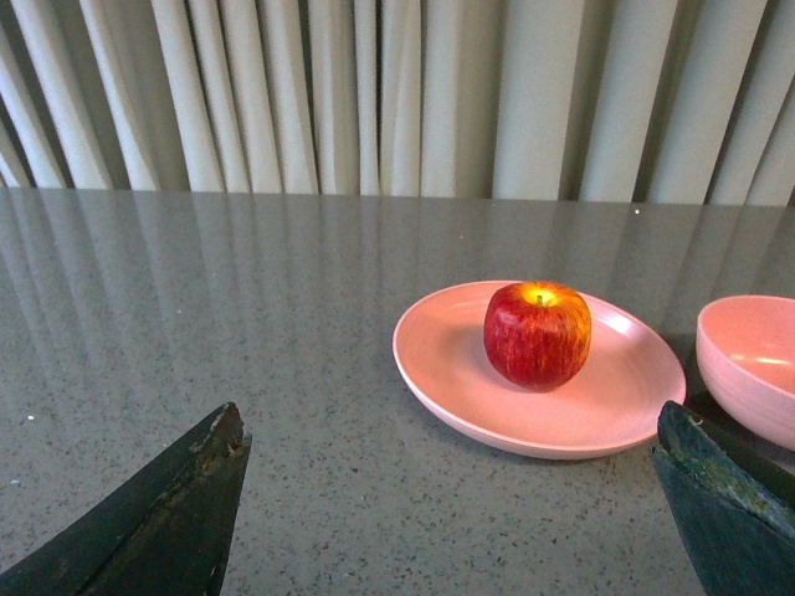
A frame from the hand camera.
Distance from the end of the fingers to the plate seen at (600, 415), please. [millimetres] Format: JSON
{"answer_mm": 251}

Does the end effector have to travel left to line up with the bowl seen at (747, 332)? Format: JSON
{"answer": false}

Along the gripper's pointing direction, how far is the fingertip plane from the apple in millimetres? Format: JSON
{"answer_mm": 179}

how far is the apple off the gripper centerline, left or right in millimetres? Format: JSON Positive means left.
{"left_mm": -77}

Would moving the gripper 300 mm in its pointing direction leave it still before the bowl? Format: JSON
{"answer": false}

